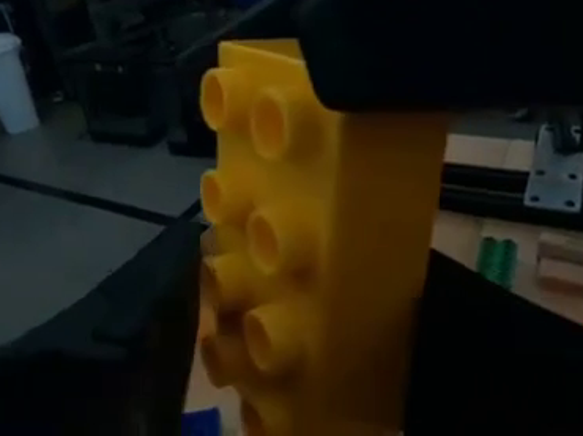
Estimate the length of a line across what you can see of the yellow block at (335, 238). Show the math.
Actual size ≈ 3.3 cm
Edge pixels: (216, 238), (429, 238)
Apparent size = 429 - 216 = 213 px
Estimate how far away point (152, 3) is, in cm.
345.7
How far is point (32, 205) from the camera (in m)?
2.527
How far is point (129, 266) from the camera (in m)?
0.080
